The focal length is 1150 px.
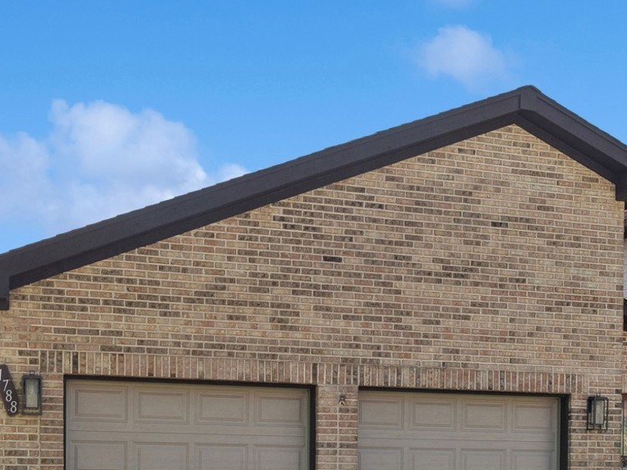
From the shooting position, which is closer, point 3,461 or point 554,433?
point 3,461

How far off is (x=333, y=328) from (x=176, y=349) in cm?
176

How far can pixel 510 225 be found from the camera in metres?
13.5

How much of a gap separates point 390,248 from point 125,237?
2985mm

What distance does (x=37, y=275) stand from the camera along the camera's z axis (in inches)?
462

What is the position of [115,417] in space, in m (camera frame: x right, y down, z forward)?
(-2.07, 1.91, 12.03)

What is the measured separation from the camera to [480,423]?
13275 mm

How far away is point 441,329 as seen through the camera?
1302 cm

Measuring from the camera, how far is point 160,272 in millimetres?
12152

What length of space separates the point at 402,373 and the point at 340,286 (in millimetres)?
1198

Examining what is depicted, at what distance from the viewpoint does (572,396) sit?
44.1ft

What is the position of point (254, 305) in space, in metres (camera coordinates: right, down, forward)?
(-0.63, 0.76, 12.43)

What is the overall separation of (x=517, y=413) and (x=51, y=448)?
5358 millimetres

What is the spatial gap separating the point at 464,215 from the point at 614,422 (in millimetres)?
3099

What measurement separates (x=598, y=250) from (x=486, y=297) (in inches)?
64.4

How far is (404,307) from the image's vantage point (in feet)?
42.5

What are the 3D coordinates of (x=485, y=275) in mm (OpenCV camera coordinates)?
(2000, 469, 13296)

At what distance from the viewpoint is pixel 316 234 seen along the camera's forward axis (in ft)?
41.8

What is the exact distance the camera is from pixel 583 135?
13673mm
